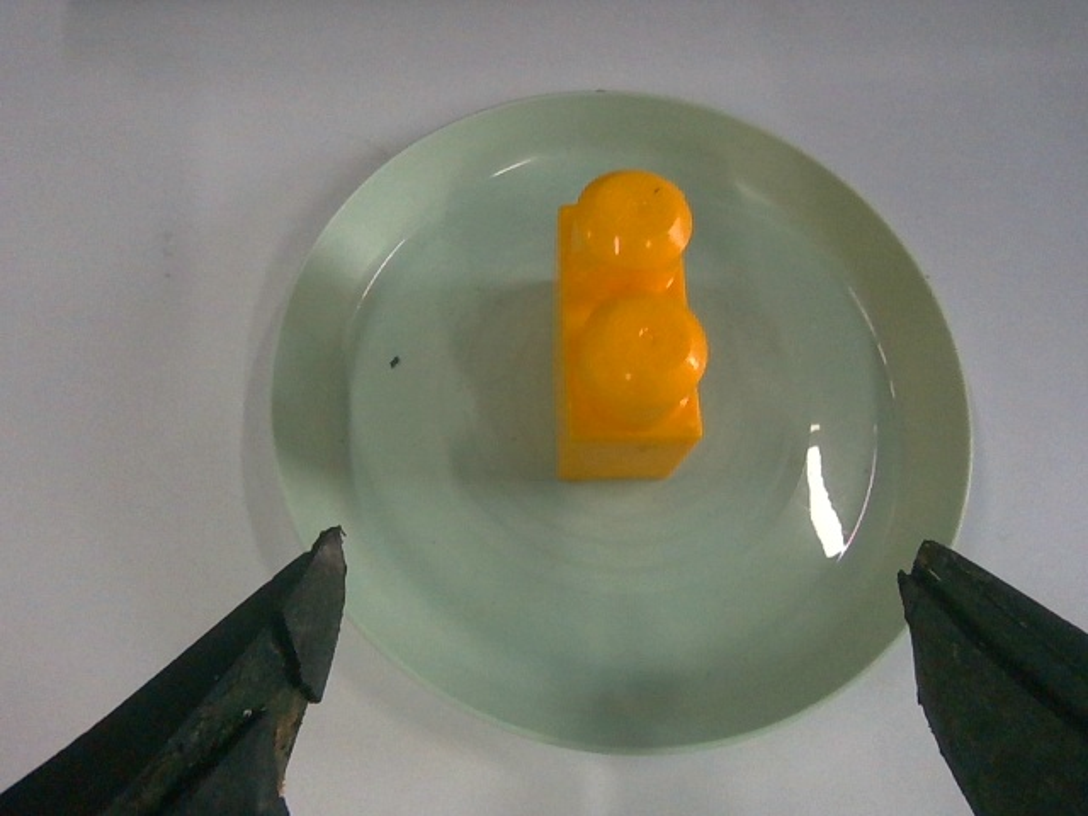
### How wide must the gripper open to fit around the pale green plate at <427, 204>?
about 18.5cm

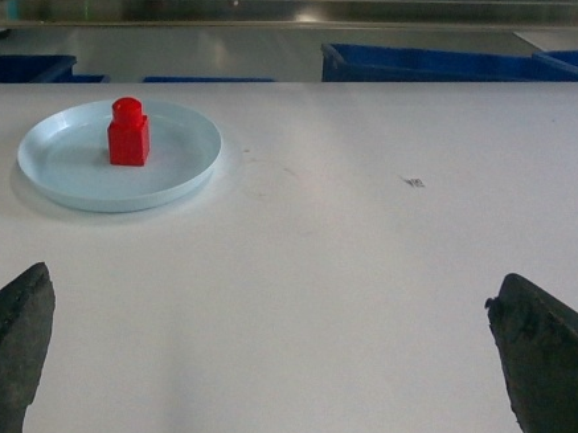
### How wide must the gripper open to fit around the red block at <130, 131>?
about 3.5cm

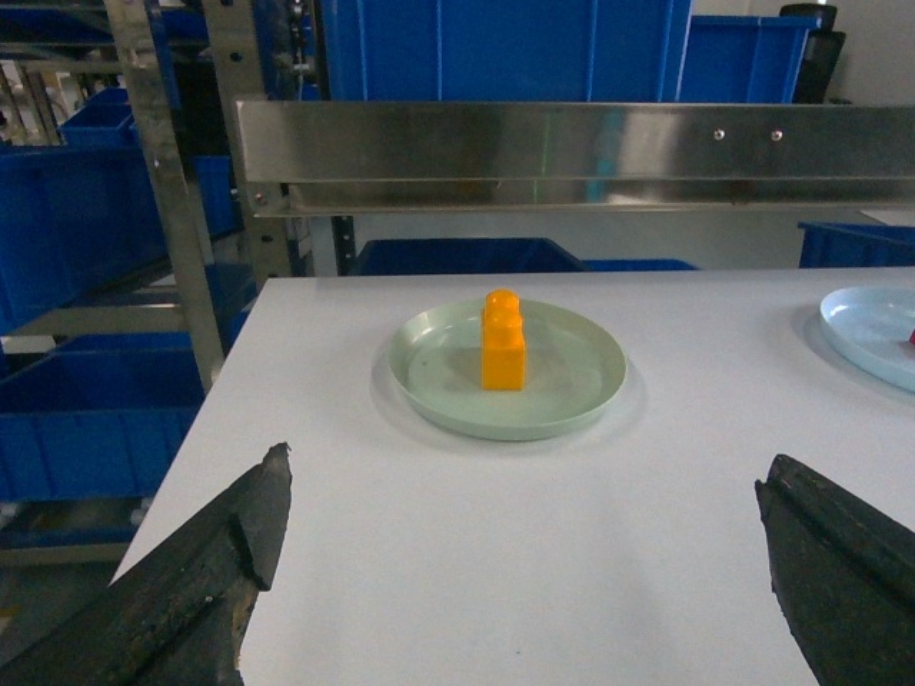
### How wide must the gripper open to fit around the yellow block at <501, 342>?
about 2.9cm

